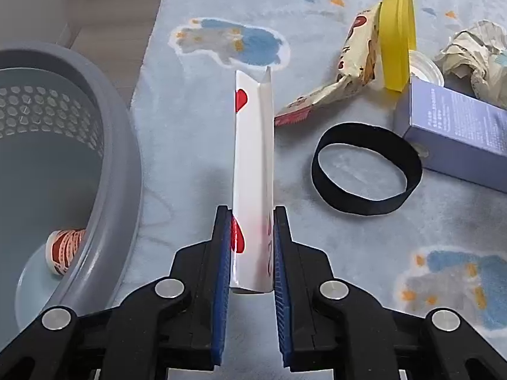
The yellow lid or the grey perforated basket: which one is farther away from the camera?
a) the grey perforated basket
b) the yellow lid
a)
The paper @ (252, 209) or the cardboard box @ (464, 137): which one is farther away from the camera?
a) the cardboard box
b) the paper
a)
